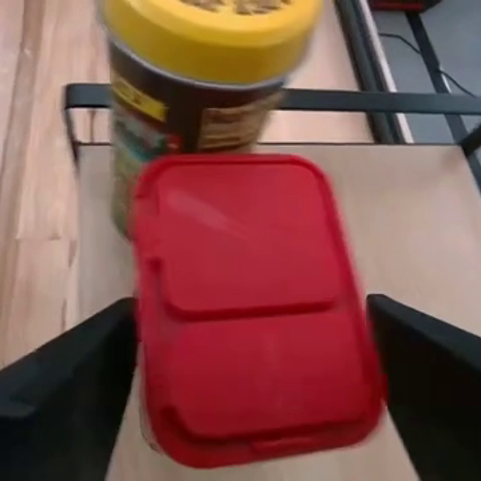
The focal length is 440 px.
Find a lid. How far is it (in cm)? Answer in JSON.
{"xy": [262, 388], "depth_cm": 8.0}
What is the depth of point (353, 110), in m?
0.184
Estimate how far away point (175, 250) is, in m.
0.089
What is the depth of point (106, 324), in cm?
8.8
